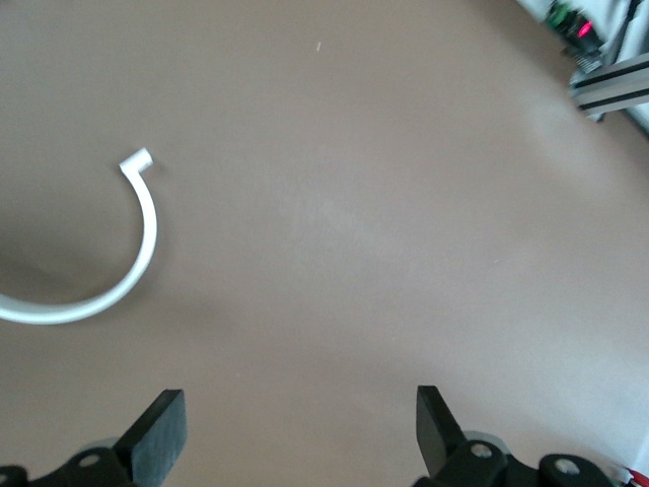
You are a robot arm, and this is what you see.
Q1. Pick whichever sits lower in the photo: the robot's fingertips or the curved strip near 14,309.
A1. The robot's fingertips

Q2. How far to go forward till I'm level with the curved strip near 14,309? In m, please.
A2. 0.154 m

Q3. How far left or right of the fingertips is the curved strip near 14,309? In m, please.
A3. Left: 0.246 m

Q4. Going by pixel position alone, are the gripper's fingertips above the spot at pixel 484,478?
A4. Yes

